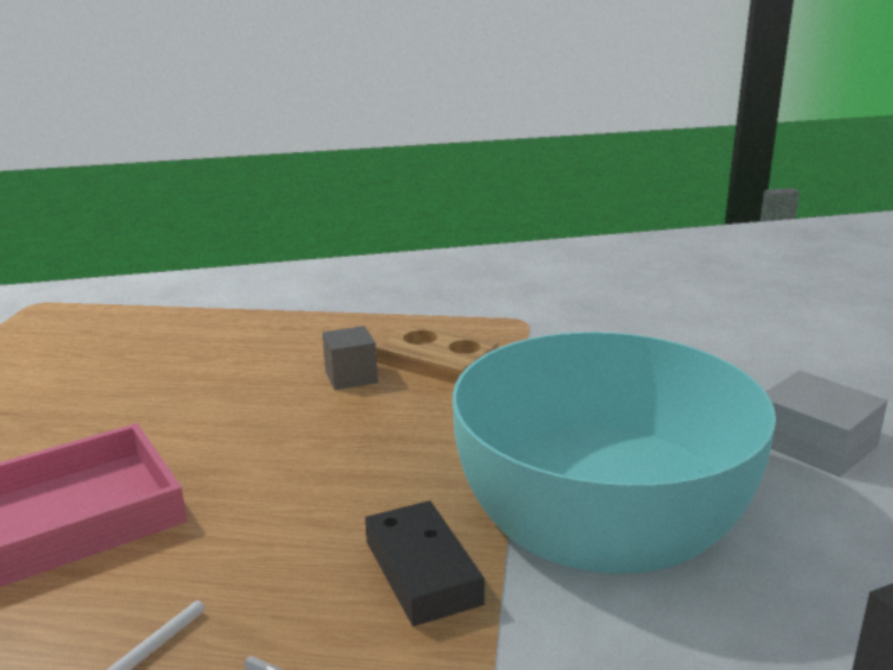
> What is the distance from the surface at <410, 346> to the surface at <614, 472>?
17.8 centimeters
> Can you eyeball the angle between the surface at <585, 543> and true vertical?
17°
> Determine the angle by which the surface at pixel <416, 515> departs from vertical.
90°
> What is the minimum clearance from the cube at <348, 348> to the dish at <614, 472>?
10.2 centimeters
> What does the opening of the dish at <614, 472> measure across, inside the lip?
14.6 centimeters
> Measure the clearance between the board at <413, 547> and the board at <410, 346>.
14.3 centimeters
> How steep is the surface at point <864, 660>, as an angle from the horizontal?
90°
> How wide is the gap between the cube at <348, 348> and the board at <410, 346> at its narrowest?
0.7 centimeters
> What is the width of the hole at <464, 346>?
2.1 centimeters
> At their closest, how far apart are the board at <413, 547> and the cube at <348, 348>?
15.2 centimeters
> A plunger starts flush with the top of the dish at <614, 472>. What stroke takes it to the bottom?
5.2 centimeters
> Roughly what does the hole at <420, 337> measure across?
2.3 centimeters
